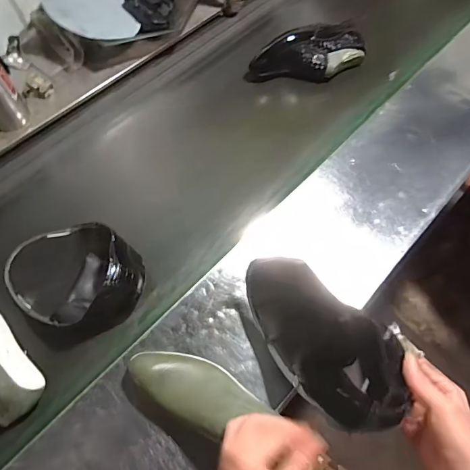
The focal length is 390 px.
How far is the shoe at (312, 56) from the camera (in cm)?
86.9
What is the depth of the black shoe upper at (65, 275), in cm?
61.7
